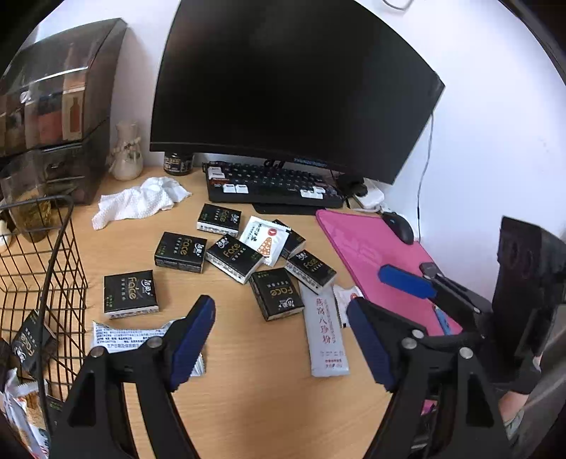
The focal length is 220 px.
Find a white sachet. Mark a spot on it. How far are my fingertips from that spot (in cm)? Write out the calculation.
Where the fingertips would meet: at (279, 296), depth: about 13.1 cm
White sachet: at (264, 240), depth: about 31.6 cm
Forward = object depth - fingertip depth = 31.6 - 13.1 = 18.5 cm
Right of the fingertips: about -2.3 cm
Down from the fingertips: about -3.4 cm
Straight-line distance = sqrt(forward^2 + right^2 + down^2) = sqrt(18.5^2 + (-2.3)^2 + (-3.4)^2) = 18.9 cm
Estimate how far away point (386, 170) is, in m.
0.464
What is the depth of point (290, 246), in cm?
32.1
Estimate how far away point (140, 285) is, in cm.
19.4
